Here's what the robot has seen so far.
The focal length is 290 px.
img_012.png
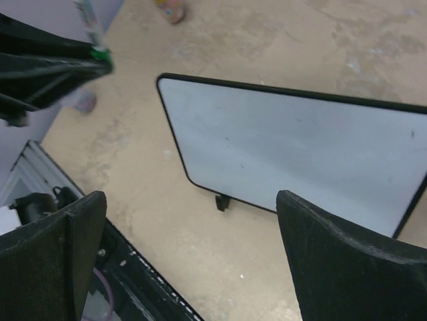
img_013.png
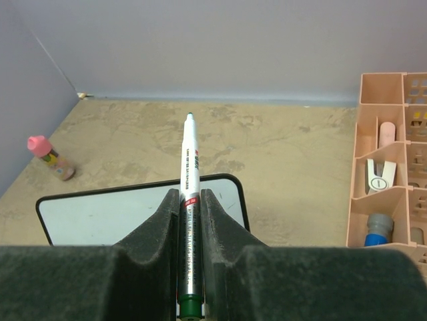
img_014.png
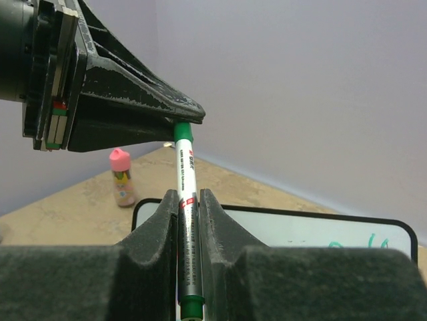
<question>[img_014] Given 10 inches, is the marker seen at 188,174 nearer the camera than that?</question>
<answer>yep</answer>
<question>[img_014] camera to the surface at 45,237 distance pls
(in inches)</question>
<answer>Maybe 21.5 inches.</answer>
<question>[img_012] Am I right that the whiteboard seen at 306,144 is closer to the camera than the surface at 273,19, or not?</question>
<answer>yep</answer>
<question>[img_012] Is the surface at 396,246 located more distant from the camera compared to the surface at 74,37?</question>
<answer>nope</answer>
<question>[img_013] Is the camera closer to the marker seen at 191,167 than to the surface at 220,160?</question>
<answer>yep</answer>
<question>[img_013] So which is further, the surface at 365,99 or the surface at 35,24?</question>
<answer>The surface at 35,24, it's more distant.</answer>
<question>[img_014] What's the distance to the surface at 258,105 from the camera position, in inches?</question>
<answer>The depth is 27.6 inches.</answer>
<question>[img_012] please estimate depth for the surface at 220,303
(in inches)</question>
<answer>Maybe 18.0 inches.</answer>
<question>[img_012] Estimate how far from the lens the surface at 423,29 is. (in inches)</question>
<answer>16.8 inches.</answer>
